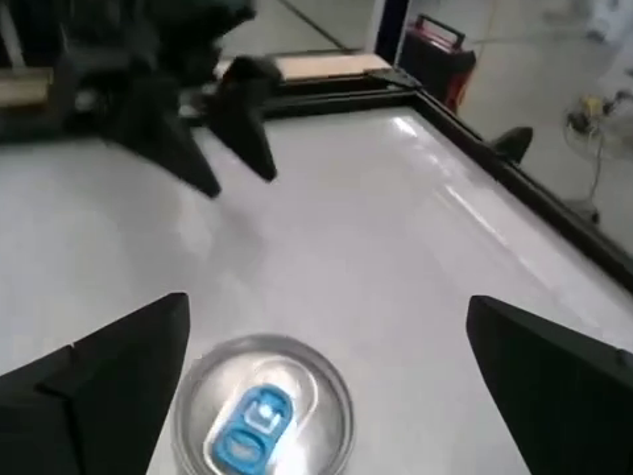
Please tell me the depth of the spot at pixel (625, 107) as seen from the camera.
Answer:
Its depth is about 291 centimeters.
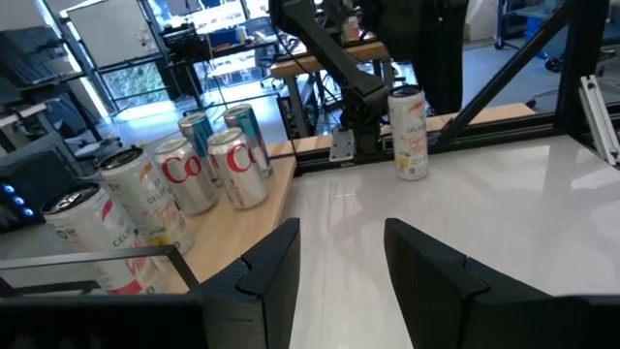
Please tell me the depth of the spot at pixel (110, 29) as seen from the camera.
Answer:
Its depth is about 362 centimeters.
